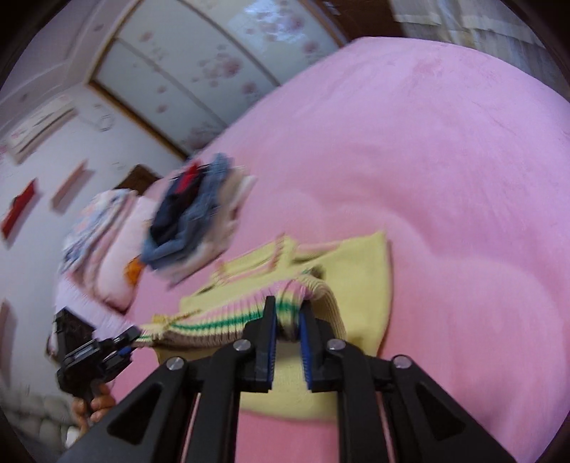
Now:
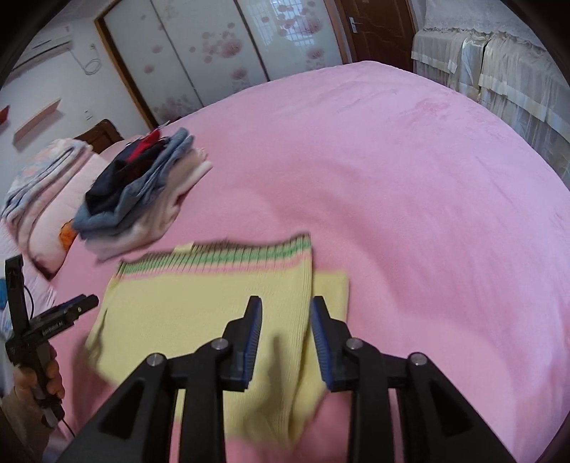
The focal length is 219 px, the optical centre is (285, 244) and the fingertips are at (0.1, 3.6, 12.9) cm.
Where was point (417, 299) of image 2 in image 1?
[446, 240]
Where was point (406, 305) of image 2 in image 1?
[438, 247]
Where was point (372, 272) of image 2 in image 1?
[405, 227]
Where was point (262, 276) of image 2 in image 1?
[318, 256]
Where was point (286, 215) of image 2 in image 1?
[329, 201]
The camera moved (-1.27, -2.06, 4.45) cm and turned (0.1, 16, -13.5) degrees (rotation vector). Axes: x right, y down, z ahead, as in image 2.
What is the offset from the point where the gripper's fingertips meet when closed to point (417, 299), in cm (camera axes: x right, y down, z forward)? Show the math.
Same point in image 1: (446, 240)
Lens distortion: too large to triangulate
Depth by eye ≈ 15.3 cm
Right of the camera ≈ 10.9 cm
Down from the camera ≈ 4.5 cm
From the fingertips = (right, down, depth) − fingertips = (10.9, 4.5, 15.3) − (0.1, 3.6, 12.9) = (10.8, 0.9, 2.4) cm
Between the fingers? no
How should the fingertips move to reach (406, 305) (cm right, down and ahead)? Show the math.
Same point in image 1: (438, 247)
Lens distortion: too large to triangulate
Depth by eye ≈ 15.4 cm
Right of the camera ≈ 9.8 cm
Down from the camera ≈ 4.9 cm
From the fingertips = (right, down, depth) − fingertips = (9.8, 4.9, 15.4) − (0.1, 3.6, 12.9) = (9.7, 1.3, 2.5) cm
Between the fingers? no
